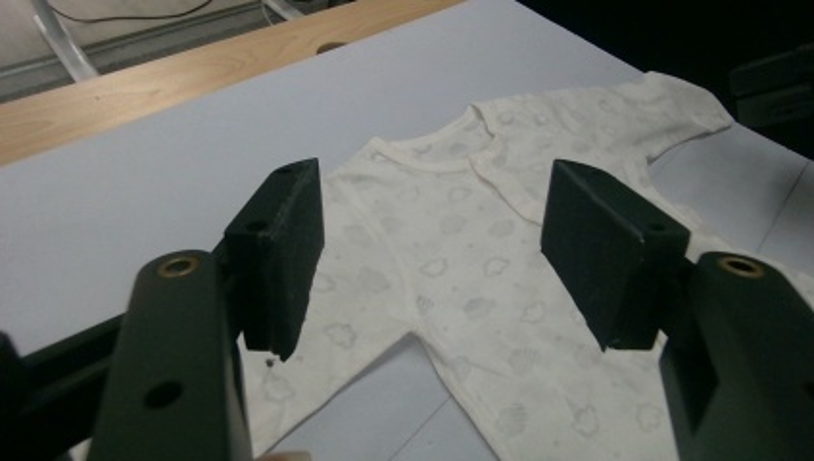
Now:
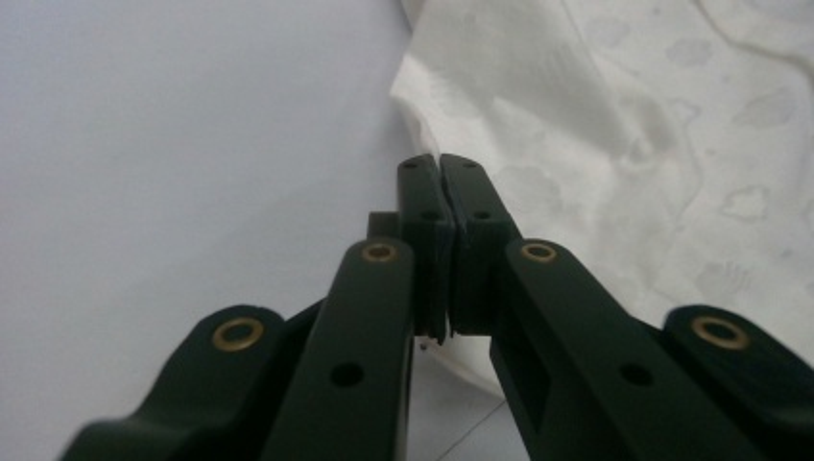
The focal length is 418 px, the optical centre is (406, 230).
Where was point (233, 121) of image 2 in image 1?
hidden
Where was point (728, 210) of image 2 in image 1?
[525, 318]
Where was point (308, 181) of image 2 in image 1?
hidden
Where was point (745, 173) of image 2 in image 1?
[535, 295]
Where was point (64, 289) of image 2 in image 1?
hidden
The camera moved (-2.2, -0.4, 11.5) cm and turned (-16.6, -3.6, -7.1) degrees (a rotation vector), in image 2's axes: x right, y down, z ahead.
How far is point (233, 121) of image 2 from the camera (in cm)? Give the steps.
In image 1: hidden, so can't triangulate
Depth by eye ≈ 12.9 cm
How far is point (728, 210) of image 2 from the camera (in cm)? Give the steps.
In image 1: (525, 318)
Lens distortion: small
Without the rotation = (525, 318) rotated by (16.6, 3.6, 7.1) degrees = (547, 212)
Parallax in x = 547 − 728 = -181 px
Pixels from centre = 547 − 406 = 141 px
Depth = (focal length × move right − pixels from centre × move ahead) ÷ parallax = (418 × (-2.2) − 141 × 11.5) ÷ (-181) = (-919.6 − 1621.5) ÷ (-181) = -2541.1 ÷ (-181) = 14.0 cm
